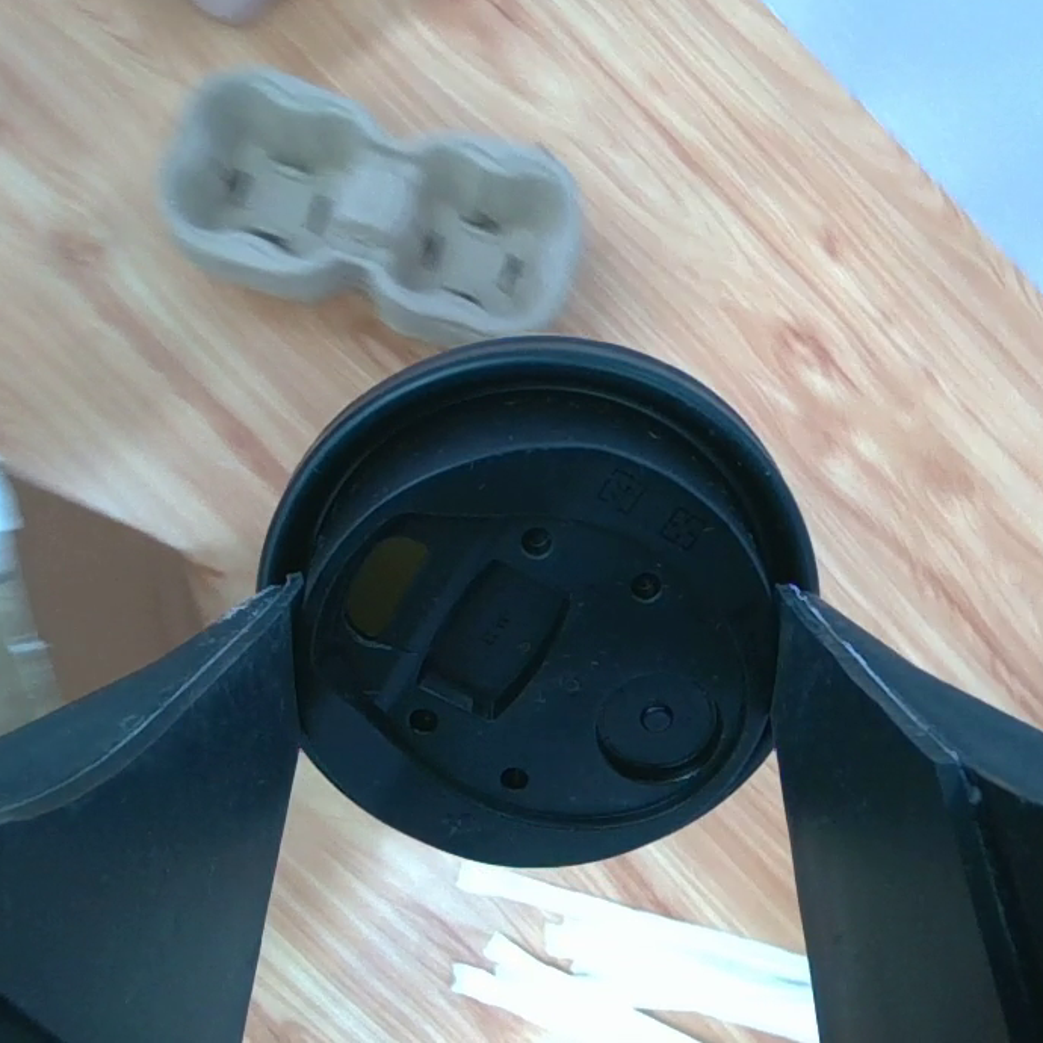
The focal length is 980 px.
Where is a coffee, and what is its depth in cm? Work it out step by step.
Location: (541, 600)
Opposite edges: (481, 344), (609, 856)
Span in the image = sqrt((609 - 481)**2 + (856 - 344)**2) = 528 px
True span ~ 8.2 cm
Distance = focal length * true span / span in the image = 980 * 8.2 / 528 = 15.2 cm
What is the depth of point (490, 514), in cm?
13.6
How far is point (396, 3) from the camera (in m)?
0.598
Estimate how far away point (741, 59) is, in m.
0.627
